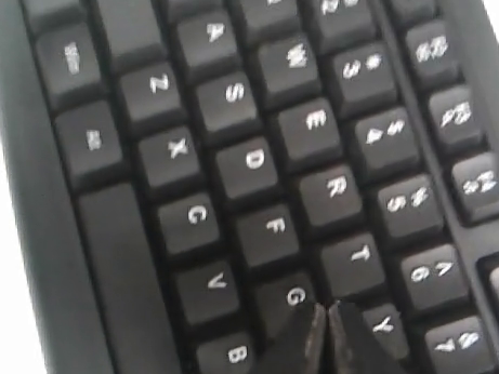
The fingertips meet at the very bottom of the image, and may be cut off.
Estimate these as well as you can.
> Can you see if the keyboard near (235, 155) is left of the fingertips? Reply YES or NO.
YES
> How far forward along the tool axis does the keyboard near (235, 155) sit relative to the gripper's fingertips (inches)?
About 1.6 in, forward only.
